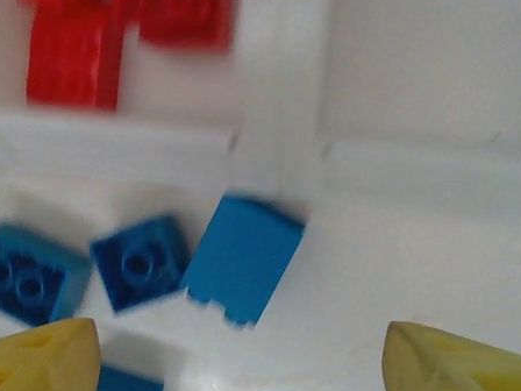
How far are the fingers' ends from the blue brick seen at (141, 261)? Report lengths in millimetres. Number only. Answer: 100
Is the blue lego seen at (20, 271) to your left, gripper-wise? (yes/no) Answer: yes
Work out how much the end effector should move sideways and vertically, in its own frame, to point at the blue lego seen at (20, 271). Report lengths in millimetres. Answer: left: 94; down: 50
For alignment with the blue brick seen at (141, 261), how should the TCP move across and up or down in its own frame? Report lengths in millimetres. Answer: left: 41; down: 41
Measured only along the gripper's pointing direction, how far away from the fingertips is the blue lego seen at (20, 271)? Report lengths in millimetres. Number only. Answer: 86
